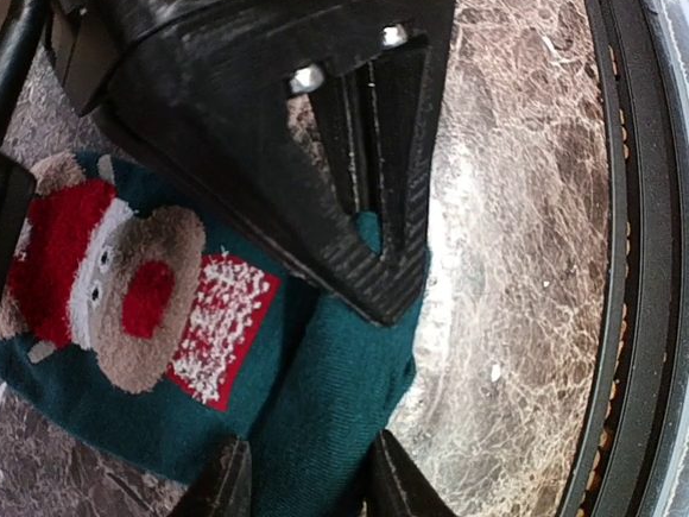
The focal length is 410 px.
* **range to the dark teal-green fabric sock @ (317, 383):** 0.087 metres
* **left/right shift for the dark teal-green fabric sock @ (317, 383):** 0.002 metres to the right
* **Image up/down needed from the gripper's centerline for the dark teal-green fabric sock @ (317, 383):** up
